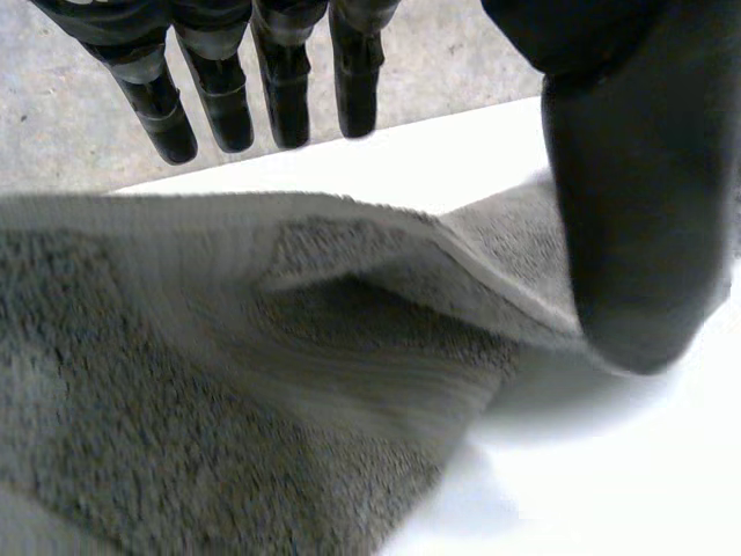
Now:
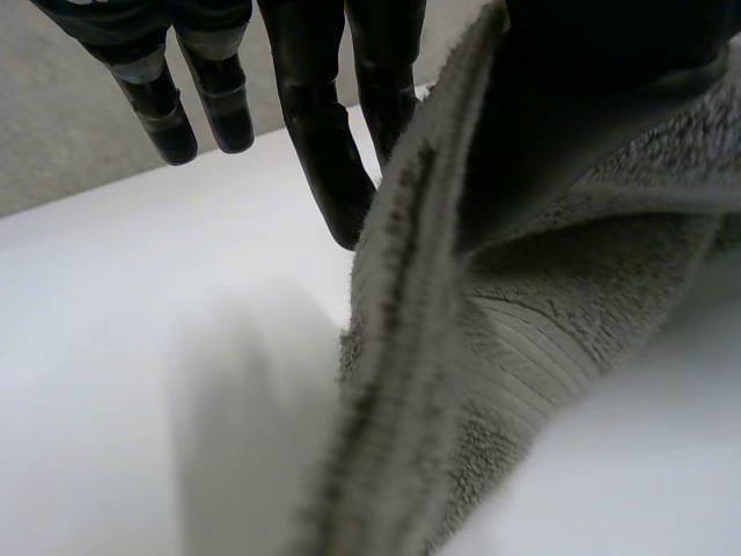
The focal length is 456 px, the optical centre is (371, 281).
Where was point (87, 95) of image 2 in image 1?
out of view
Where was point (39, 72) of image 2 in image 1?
out of view
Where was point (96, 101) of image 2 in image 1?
out of view
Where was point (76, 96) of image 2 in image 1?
out of view
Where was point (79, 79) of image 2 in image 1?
out of view
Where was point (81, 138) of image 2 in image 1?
out of view
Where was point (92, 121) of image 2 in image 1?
out of view
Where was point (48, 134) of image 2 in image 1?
out of view
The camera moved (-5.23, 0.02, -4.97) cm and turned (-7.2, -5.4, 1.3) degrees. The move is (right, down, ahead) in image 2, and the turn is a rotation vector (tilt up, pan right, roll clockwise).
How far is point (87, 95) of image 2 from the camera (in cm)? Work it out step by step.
Same point in image 1: out of view, so can't triangulate
Estimated depth ≈ 55.1 cm
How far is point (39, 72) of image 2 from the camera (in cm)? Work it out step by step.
Same point in image 1: out of view, so can't triangulate
Estimated depth ≈ 52.2 cm
